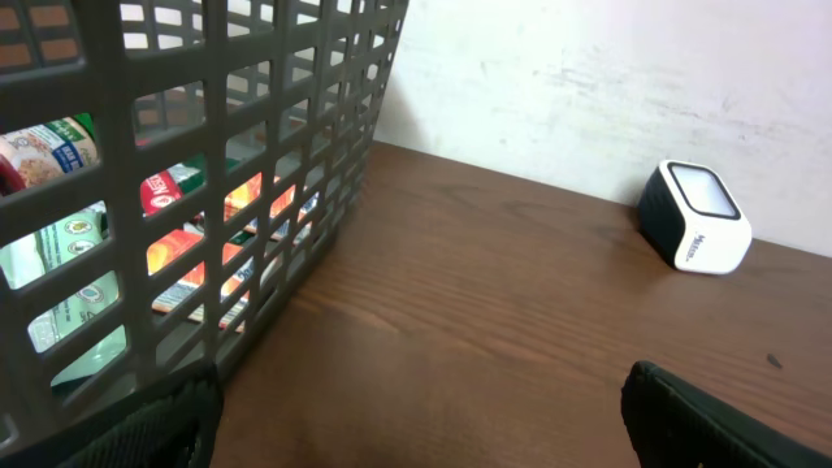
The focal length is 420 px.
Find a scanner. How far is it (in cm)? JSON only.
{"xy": [697, 217], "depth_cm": 44.6}
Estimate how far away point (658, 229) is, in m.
0.502
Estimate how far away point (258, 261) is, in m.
0.221
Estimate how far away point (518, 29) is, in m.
0.497
